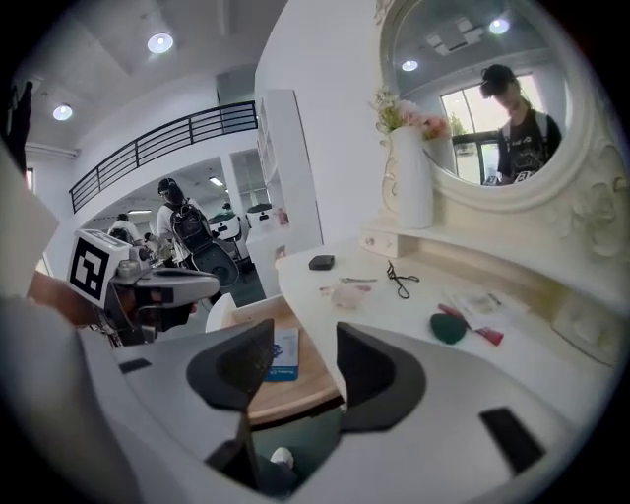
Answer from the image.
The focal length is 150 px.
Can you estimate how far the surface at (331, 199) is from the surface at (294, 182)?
Best guess: 332 mm.
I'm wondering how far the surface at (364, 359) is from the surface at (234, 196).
It comes to 3288 mm.
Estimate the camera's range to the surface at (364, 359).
About 63 mm from the camera.
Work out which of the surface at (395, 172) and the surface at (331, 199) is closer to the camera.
The nearer one is the surface at (395, 172).
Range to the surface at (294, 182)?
It's roughly 1043 mm from the lens.
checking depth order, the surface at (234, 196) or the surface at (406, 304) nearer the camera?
The surface at (406, 304) is in front.
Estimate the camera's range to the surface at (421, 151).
Roughly 250 mm.
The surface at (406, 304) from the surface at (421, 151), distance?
approx 334 mm
